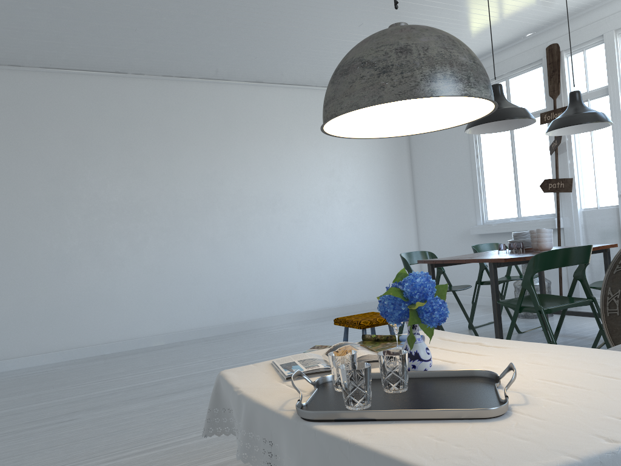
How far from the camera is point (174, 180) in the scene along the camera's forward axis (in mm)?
7470

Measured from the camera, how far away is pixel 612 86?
6228mm

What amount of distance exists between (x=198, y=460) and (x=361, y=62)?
2.46 m

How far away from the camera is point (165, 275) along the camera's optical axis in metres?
7.36

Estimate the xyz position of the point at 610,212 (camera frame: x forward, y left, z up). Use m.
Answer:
(6.43, -3.59, 0.36)

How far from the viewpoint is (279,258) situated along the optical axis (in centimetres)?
819

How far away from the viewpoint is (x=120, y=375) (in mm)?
5554

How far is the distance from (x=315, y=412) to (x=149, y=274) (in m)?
6.20

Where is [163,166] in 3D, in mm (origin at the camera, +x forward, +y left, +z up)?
(7407, 2026, 1049)

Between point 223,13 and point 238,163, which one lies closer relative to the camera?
point 223,13

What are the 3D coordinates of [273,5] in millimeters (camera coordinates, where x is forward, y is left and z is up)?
(5560, 379, 2456)

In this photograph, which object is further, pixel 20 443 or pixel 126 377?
pixel 126 377

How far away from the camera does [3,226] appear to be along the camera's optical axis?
6465 mm

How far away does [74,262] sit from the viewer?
6.82m

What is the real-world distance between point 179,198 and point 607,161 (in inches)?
216

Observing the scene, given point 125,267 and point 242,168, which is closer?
point 125,267

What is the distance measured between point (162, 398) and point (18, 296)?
3.09 metres

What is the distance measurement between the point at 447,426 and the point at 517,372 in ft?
1.77

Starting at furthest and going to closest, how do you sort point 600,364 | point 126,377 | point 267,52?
point 267,52 → point 126,377 → point 600,364

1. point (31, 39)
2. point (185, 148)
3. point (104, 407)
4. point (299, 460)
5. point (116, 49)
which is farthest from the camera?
point (185, 148)

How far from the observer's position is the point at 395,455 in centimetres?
119

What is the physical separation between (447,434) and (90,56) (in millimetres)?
6579

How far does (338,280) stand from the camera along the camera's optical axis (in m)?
8.67
